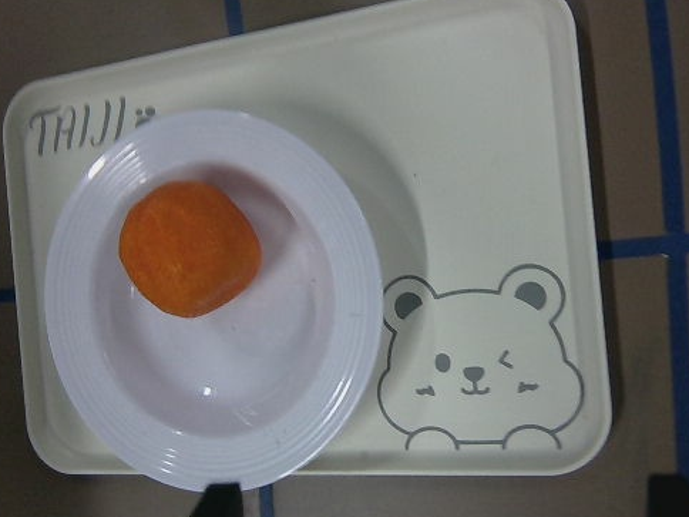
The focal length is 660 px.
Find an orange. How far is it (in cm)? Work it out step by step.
Location: (191, 252)
Endpoints: (147, 195), (228, 299)
Span in the image = √((228 - 147)² + (299 - 195)²) = 132 px
Actual span ≈ 7.2 cm
Depth = focal length · actual span / span in the image = 660 · 7.2 / 132 = 36.0 cm
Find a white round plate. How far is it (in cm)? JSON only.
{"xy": [232, 395], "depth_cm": 41.2}
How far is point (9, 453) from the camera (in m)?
0.466
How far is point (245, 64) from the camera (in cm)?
40.6
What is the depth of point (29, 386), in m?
0.450
